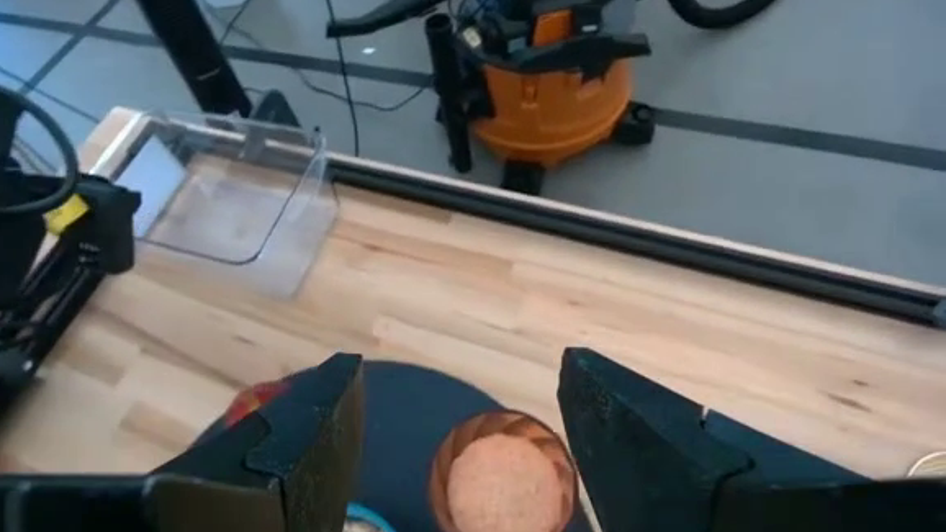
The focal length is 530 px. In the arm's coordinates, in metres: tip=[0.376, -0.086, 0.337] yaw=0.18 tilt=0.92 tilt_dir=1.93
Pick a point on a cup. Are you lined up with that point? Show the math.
Cup: pixel (504, 490)
Going straight down, the gripper lands at: (528, 511)
Gap right in the image ~ -0.013 m
Gap up in the image ~ 0.013 m
Image right, in the arm's axes = (cos(yaw), sin(yaw)) = (cos(0.18), sin(0.18)) = (0.984, 0.179)
Image up, in the arm's axes = (-sin(yaw), cos(yaw)) = (-0.179, 0.984)
Move = gap right * image right + gap up * image up = -0.013 * (0.984, 0.179) + 0.013 * (-0.179, 0.984) = (-0.015, 0.010) m
Goal = tip + move = (0.376, -0.086) + (-0.015, 0.010) = (0.361, -0.076) m
Length of the move = sqrt((-0.015)**2 + 0.010**2) = 0.018 m
Lined up (within 0.02 m)? 0.018 < 0.02, so yes
